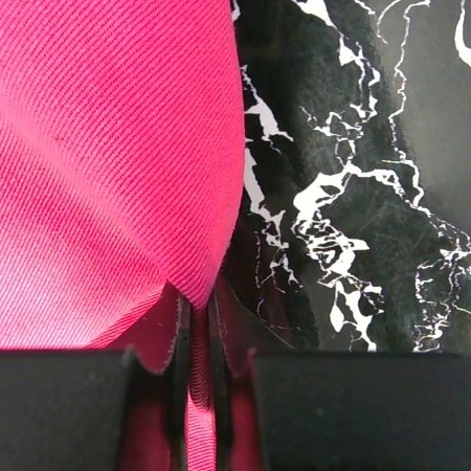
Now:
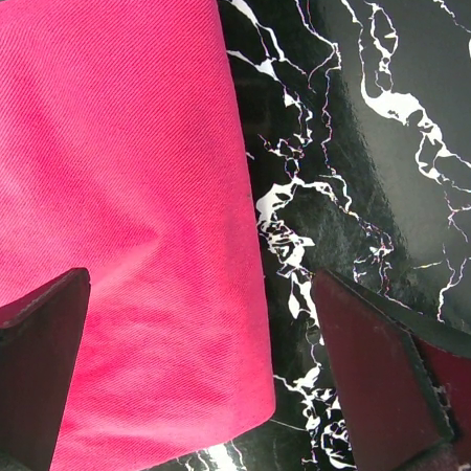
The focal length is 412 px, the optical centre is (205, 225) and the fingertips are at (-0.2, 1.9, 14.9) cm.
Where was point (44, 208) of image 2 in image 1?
out of view
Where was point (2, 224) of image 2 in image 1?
out of view
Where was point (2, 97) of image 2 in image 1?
out of view
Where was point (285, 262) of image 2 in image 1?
[328, 269]
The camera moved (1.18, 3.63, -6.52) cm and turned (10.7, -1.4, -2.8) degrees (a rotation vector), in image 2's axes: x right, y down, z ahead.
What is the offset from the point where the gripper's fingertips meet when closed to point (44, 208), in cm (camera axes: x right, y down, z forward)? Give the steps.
In image 1: out of view, so can't triangulate
Depth ≈ 20.0 cm
Right of the camera = (x - centre x) × depth / focal length = (44 - 205) × 20.0 / 412 = -7.8 cm
Down from the camera = (y - centre y) × depth / focal length = (208 - 225) × 20.0 / 412 = -0.8 cm
Offset = (right, down, depth) - fingertips = (-7.8, -0.8, 20.0) - (-0.2, 1.9, 14.9) = (-7.6, -2.7, 5.1) cm
Would the fingertips close on that exact spot? no
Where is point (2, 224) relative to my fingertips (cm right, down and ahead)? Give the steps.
In image 1: out of view, so can't triangulate
Depth ≈ 20.0 cm
Right of the camera = (x - centre x) × depth / focal length = (2 - 205) × 20.0 / 412 = -9.9 cm
Down from the camera = (y - centre y) × depth / focal length = (224 - 225) × 20.0 / 412 = 0.0 cm
Offset = (right, down, depth) - fingertips = (-9.9, 0.0, 20.0) - (-0.2, 1.9, 14.9) = (-9.7, -1.9, 5.1) cm
Would the fingertips close on that exact spot? no
